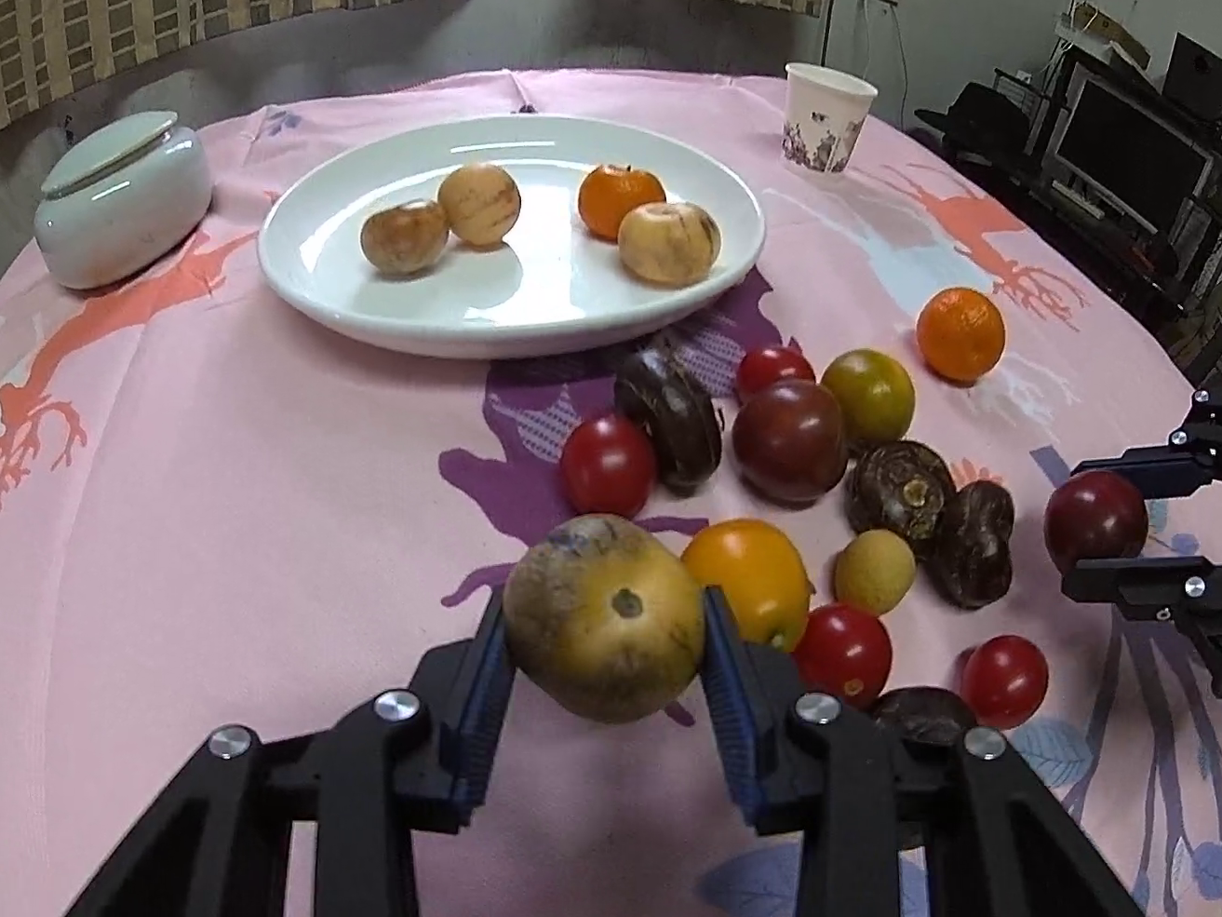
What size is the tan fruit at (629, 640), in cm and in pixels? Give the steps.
True span ≈ 3.9 cm
Edge pixels: (530, 550), (684, 691)
Span in the image = √((684 - 530)² + (691 - 550)²) = 209 px
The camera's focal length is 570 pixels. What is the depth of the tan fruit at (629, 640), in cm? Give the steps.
Depth = focal length · true span / span in the image = 570 · 3.9 / 209 = 10.6 cm
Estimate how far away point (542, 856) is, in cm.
11.4
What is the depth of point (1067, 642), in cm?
15.6
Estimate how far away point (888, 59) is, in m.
0.968
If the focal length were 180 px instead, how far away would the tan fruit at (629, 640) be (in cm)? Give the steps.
Depth = focal length · true span / span in the image = 180 · 3.9 / 209 = 3.4 cm
